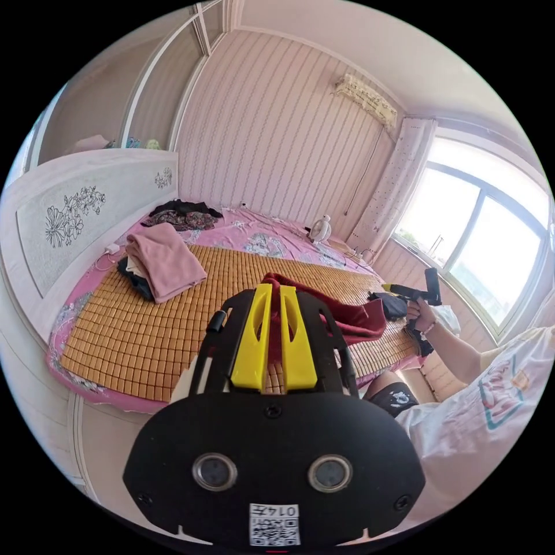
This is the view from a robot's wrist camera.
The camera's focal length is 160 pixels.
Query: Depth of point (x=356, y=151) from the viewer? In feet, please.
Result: 5.4 ft
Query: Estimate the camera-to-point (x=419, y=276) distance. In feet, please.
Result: 5.0 ft
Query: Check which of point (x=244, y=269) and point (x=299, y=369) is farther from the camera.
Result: Point (x=244, y=269)
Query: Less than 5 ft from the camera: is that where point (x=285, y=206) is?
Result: No
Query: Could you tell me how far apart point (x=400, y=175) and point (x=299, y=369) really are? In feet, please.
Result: 9.1 ft
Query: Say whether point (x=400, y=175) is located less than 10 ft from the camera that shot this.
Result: Yes
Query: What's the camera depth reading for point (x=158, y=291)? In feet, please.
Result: 1.6 ft
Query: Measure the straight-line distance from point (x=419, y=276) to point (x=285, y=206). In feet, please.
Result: 6.3 ft
